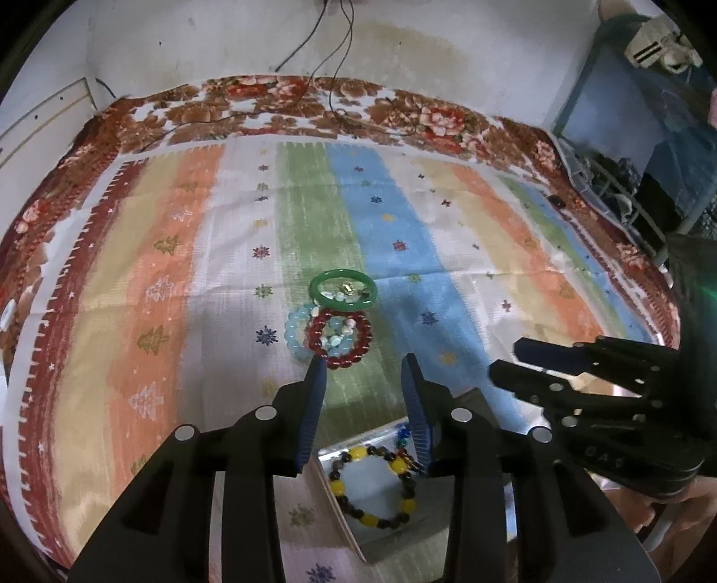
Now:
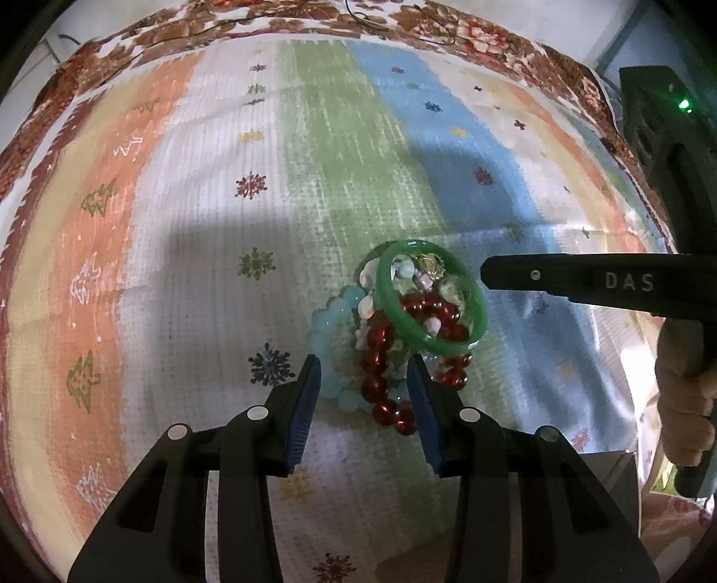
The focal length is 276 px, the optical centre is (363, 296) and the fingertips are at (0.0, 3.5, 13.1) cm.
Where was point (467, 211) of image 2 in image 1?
[383, 267]
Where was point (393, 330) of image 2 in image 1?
[326, 329]
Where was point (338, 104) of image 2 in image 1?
[312, 203]
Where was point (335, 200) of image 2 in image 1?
[304, 263]
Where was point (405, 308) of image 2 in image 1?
[334, 315]
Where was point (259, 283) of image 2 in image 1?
[264, 300]
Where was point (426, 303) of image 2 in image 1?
[346, 312]
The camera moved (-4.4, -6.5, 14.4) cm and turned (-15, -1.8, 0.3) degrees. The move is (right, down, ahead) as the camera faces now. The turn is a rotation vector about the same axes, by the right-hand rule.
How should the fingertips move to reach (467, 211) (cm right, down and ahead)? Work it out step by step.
Same point in image 1: (383, 267)
Lens distortion: too large to triangulate
Depth ≈ 19.3 cm
Right of the camera ≈ 8.0 cm
Down from the camera ≈ -6.4 cm
Offset = (right, down, depth) - fingertips = (8.0, -6.4, 19.3) - (0.0, 3.5, 13.1) = (8.0, -9.9, 6.2) cm
If I closed now, would that point be between the fingertips? no
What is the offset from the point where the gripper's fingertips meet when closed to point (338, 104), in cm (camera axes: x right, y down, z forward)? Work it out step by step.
Same point in image 1: (312, 203)
Lens distortion: large, but it mostly cancels out here
Without the rotation = (312, 203) rotated by (15, 1.8, -0.3) degrees = (314, 114)
Disparity in x = 314 - 338 = -24 px
Pixels from centre = 314 - 363 = -49 px
Depth = (focal length · move right - pixels from centre · move ahead) / disparity = (276 · (-4.4) - (-49) · 14.4) / (-24) = (-1214.4 - (-705.6)) / (-24) = -508.8 / (-24) = 21.2 cm
Right of the camera ≈ -2.3 cm
Down from the camera ≈ -17.9 cm
Offset = (right, down, depth) - fingertips = (-2.3, -17.9, 21.2) - (0.0, 3.5, 13.1) = (-2.3, -21.4, 8.1) cm
If I closed now, would that point be between the fingertips? no
